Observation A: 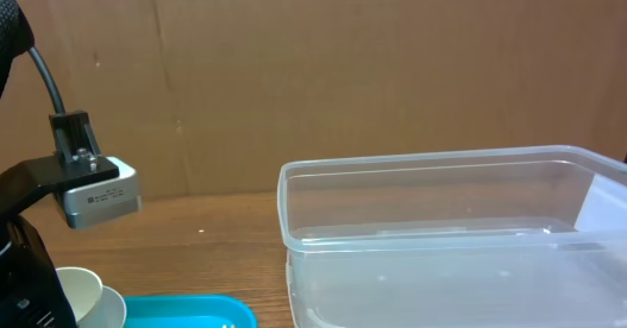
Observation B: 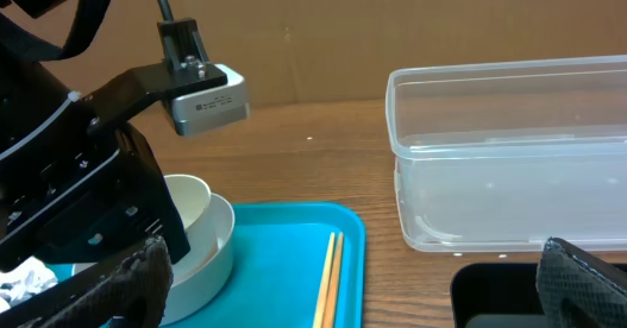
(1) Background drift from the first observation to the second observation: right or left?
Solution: right
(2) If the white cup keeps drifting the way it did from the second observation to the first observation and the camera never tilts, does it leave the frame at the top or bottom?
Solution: bottom
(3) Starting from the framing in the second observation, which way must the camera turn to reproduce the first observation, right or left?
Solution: right
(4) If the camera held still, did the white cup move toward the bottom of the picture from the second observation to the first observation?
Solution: yes
